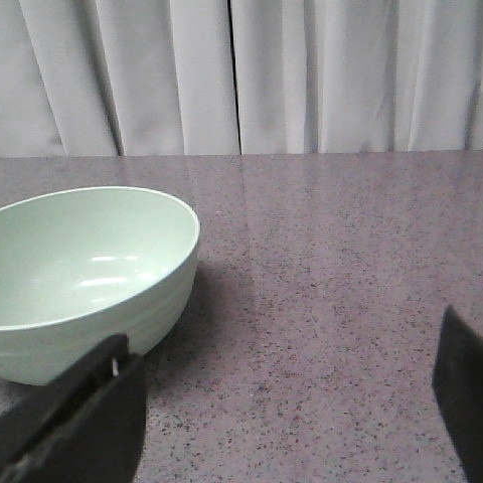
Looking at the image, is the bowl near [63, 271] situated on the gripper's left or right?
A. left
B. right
A
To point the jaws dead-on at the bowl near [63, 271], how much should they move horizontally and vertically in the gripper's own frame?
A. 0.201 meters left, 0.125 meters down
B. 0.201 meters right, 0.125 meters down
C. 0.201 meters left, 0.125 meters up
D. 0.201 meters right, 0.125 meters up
A
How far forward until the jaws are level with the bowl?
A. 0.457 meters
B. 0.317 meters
B
